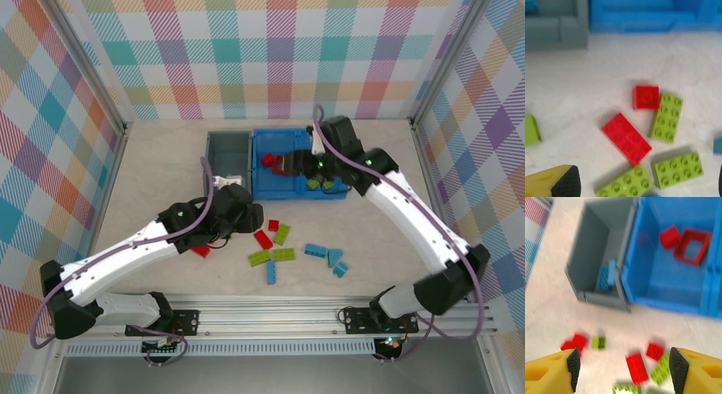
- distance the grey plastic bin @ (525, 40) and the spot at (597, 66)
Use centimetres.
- about 9.6 cm
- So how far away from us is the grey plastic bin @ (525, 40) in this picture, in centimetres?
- about 26.5 cm
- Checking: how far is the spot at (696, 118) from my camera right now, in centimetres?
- about 33.9 cm
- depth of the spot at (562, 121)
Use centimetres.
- about 30.3 cm
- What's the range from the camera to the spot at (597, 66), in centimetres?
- about 32.5 cm
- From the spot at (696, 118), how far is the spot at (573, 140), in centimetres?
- about 17.3 cm
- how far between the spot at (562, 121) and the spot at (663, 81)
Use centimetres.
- about 14.9 cm
